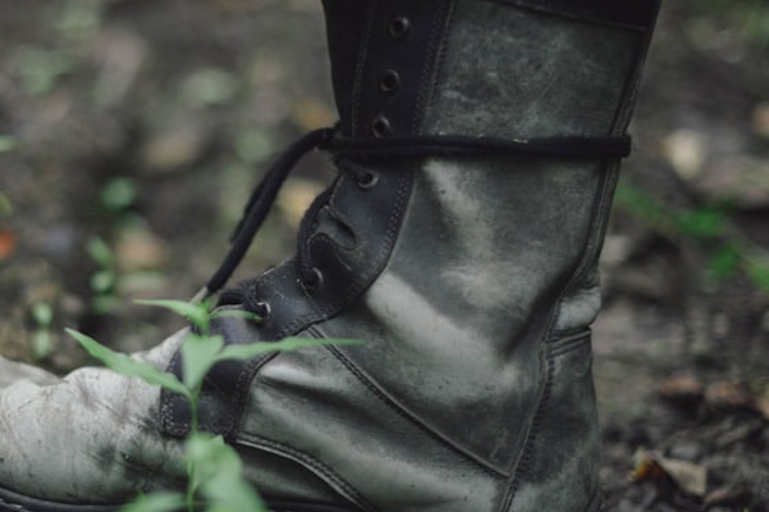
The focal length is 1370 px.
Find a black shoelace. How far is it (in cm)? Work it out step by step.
Pixel: (391, 152)
Edges: (246, 205), (630, 139)
Size in the image = √((630 - 246)² + (205 - 139)²) = 390 px
Actual size ≈ 15.3 cm
Depth = focal length × actual size / size in the image = 1370 × 15.3 / 390 = 53.7 cm
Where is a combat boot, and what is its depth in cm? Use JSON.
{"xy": [377, 281], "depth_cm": 53.4}
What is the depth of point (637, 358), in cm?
74.4
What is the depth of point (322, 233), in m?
0.547
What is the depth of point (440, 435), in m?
0.538
